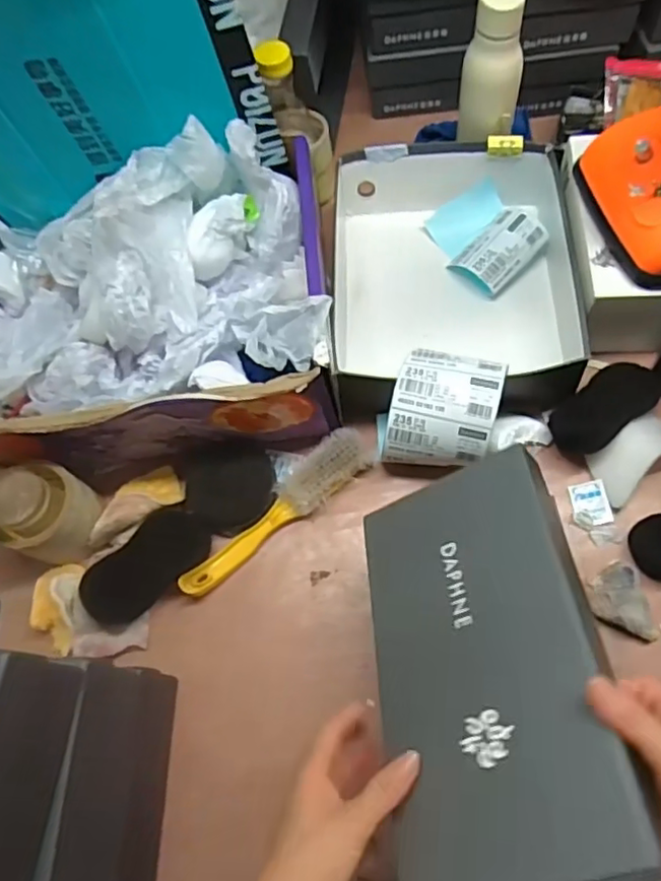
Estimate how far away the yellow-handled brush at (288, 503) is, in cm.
64.7
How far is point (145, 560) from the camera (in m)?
0.607
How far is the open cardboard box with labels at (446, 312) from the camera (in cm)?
73.1
